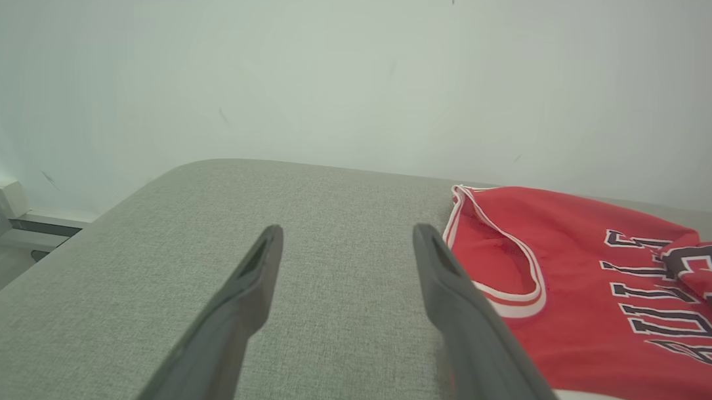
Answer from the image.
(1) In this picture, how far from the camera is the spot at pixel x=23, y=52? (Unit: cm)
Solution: 60.2 cm.
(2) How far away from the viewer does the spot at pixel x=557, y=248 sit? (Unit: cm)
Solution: 30.0 cm.
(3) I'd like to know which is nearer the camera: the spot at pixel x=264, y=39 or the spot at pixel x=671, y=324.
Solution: The spot at pixel x=671, y=324.
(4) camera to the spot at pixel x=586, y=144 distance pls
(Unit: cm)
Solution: 61.5 cm.
